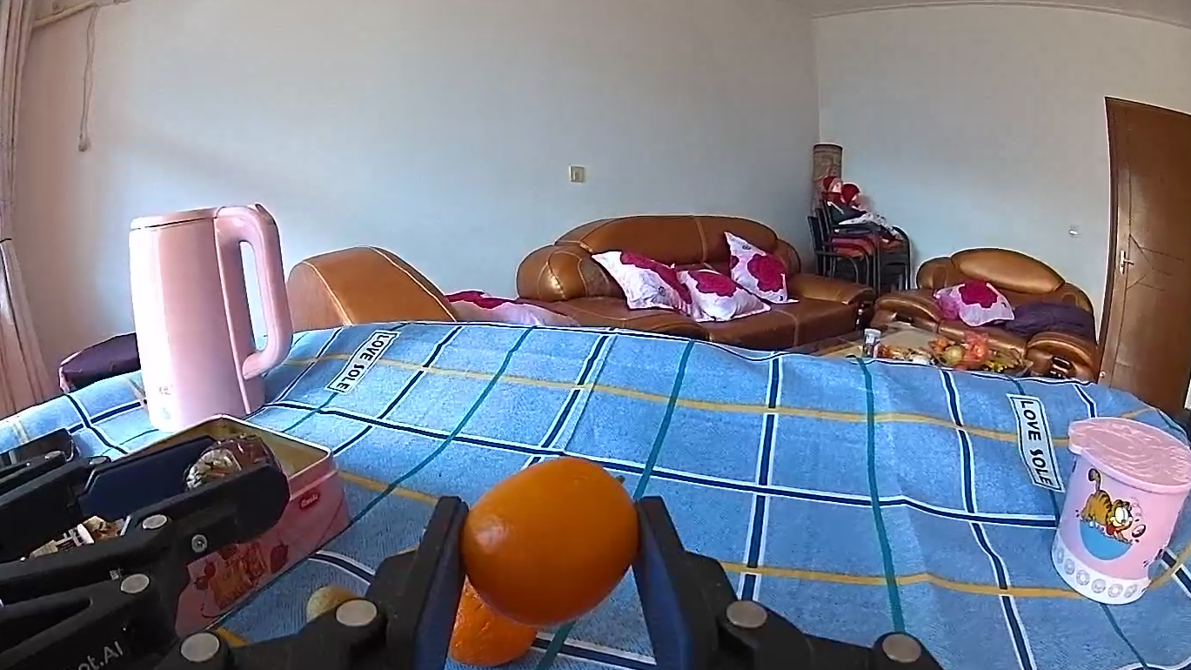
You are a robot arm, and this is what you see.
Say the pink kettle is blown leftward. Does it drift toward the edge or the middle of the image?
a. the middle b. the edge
b. the edge
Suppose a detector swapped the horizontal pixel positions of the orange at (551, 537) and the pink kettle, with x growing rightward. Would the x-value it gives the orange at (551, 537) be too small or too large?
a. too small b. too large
a. too small
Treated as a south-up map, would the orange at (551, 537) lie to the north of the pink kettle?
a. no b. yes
b. yes
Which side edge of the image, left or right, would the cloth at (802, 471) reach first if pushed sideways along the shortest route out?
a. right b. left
a. right
